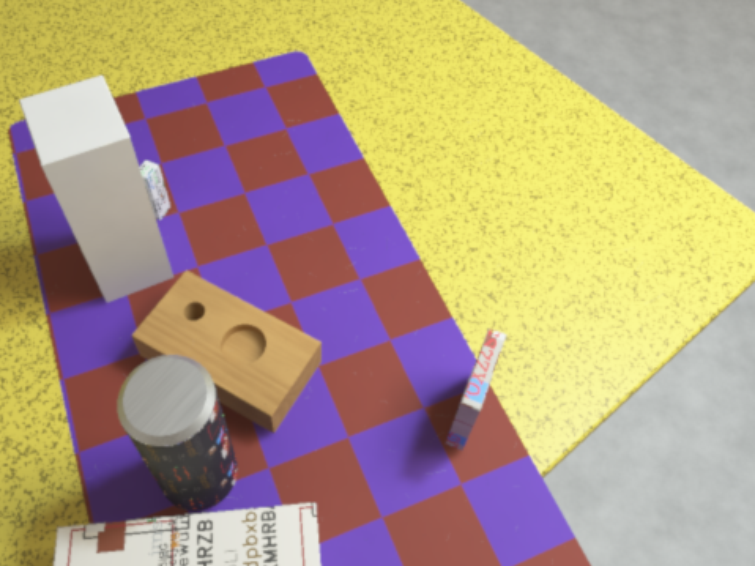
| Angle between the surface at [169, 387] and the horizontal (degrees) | 0° |
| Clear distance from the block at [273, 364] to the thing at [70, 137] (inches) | 0.8 inches |
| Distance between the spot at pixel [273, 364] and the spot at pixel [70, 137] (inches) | 8.0 inches |
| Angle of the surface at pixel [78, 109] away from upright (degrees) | 90° |
